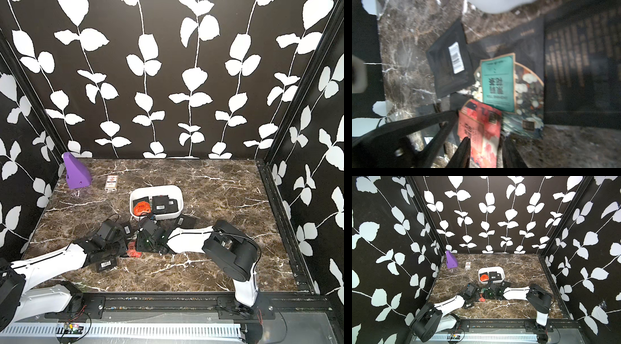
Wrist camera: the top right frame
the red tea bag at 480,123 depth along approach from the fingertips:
1.7 centimetres.
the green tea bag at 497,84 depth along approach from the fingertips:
2.1 centimetres.
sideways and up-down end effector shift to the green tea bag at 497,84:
Right by 1.2 centimetres / up by 4.7 centimetres.
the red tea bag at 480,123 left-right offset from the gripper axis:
Left by 0.7 centimetres.
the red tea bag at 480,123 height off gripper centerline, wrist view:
Up by 0.2 centimetres.
